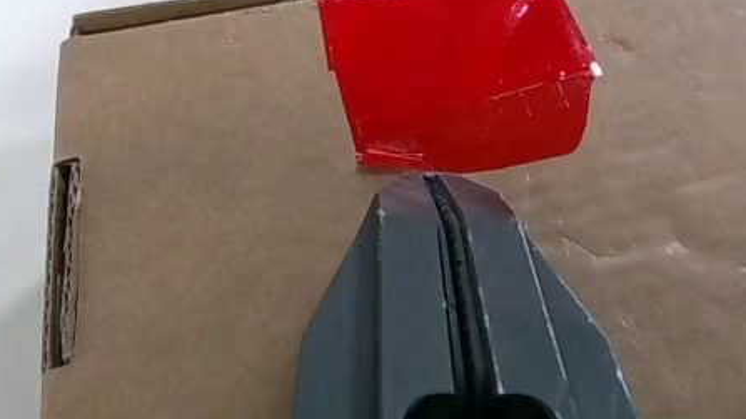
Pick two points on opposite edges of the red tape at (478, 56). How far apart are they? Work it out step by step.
Physical span ≈ 4.6 cm
Edge pixels: (338, 87), (582, 35)
Span in the image = √((582 - 338)² + (87 - 35)²) = 249 px
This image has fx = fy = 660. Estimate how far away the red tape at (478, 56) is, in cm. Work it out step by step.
Depth = focal length × physical span / span in the image = 660 × 4.6 / 249 = 12.2 cm
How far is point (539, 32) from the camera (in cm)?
12.2
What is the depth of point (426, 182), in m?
0.093
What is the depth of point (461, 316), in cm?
6.5
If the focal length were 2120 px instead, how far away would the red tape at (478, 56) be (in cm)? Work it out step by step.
Depth = focal length × physical span / span in the image = 2120 × 4.6 / 249 = 39.2 cm
